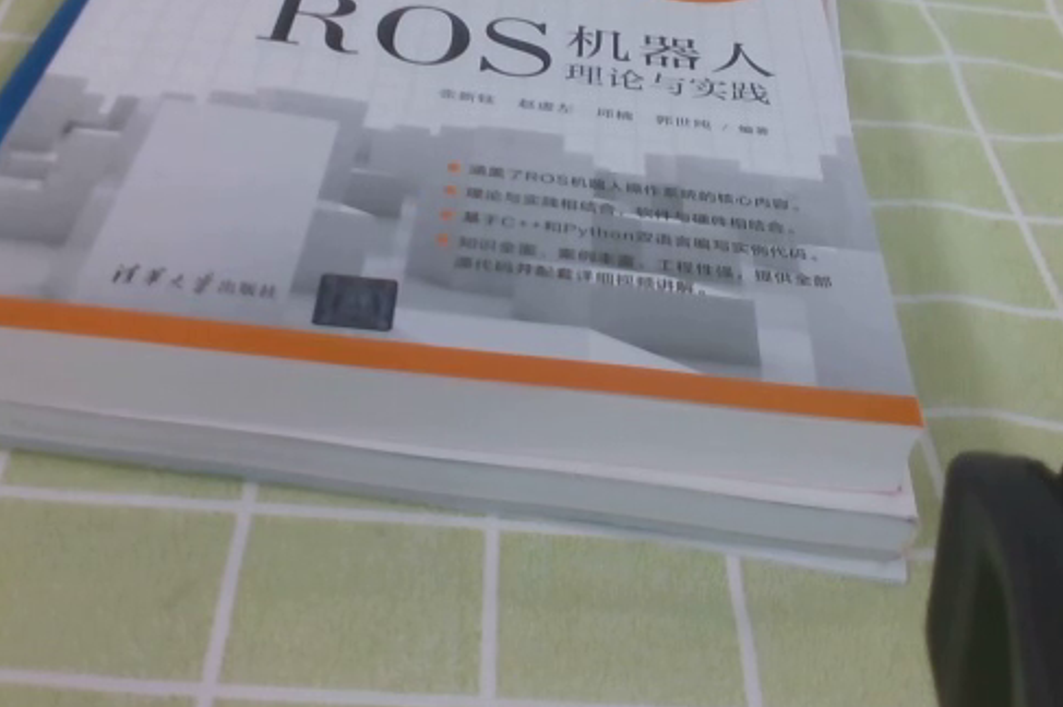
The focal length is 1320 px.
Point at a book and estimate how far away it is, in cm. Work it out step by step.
Pixel: (487, 127)
Edge pixels: (0, 90), (872, 221)
Size in the image = √((872 − 0)² + (221 − 90)²) = 882 px
True size ≈ 20.1 cm
Distance from the camera = focal length × true size / size in the image = 1320 × 20.1 / 882 = 30.1 cm
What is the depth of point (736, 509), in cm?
24.6
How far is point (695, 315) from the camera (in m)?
0.256
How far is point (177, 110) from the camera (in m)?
0.299
